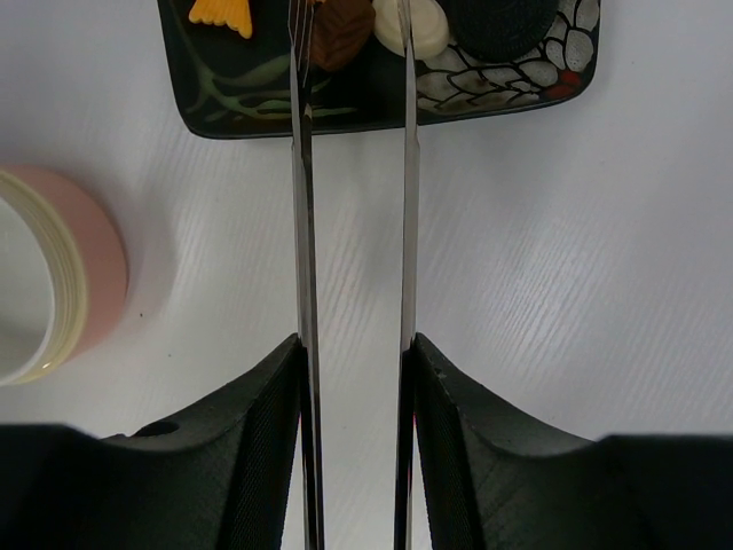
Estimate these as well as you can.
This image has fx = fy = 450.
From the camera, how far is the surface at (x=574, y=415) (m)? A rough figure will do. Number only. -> 0.25
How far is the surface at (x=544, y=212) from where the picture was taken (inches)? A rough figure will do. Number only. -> 9
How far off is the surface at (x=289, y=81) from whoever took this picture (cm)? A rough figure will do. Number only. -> 22
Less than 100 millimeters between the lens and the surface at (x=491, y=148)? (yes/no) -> No.
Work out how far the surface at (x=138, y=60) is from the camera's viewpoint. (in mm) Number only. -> 234
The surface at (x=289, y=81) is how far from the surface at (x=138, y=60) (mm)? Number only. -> 87
